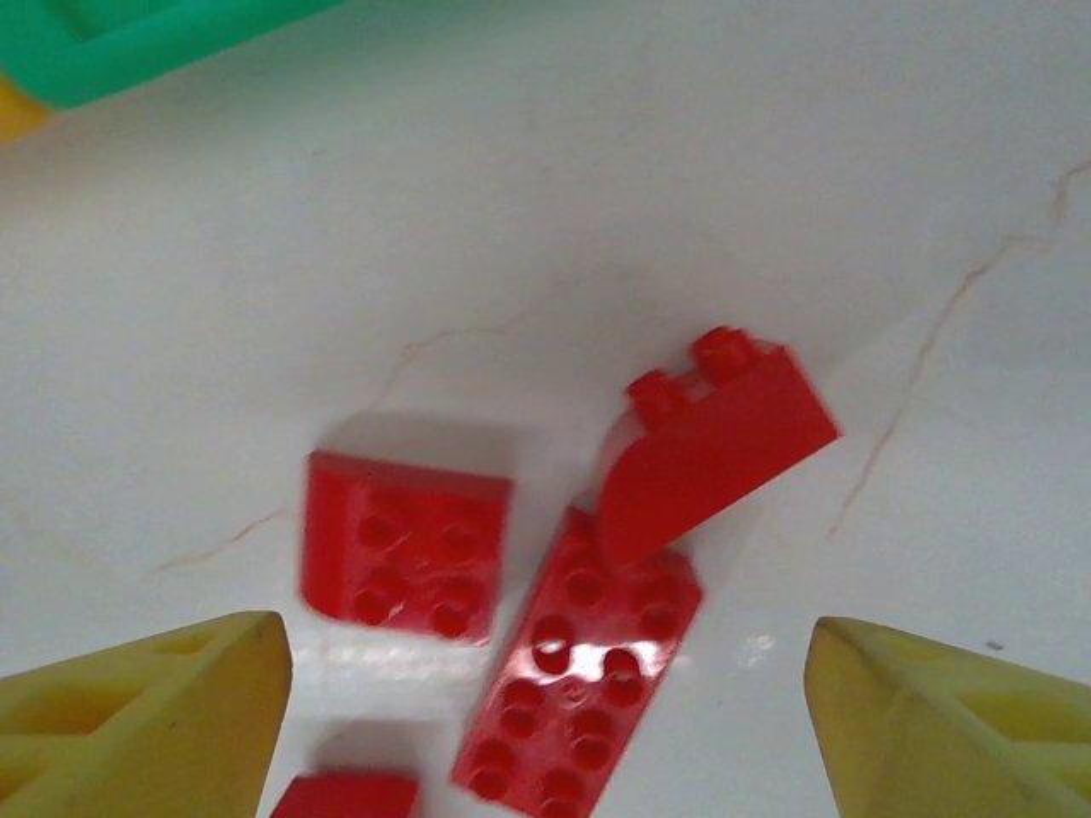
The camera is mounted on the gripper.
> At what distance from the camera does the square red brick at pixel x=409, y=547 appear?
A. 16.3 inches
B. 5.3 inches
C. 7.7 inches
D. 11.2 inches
B
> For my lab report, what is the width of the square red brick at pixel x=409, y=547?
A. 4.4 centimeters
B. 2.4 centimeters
A
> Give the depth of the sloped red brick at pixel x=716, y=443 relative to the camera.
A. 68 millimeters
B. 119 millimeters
B
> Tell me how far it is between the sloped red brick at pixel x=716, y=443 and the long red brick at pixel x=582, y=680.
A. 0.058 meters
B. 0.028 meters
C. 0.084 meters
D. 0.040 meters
A
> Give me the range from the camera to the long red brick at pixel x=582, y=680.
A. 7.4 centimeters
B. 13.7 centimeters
B
